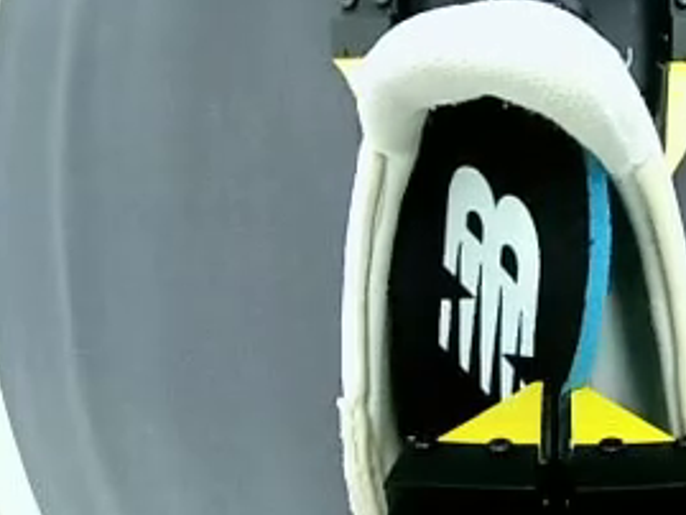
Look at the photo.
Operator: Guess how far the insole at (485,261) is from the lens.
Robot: Approximately 0.116 meters.
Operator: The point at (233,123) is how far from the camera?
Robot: Approximately 0.225 meters.
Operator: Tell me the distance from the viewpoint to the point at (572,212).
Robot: Approximately 0.106 meters.
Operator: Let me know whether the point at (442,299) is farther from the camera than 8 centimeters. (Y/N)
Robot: Y.
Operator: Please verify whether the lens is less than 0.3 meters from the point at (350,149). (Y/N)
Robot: Y.
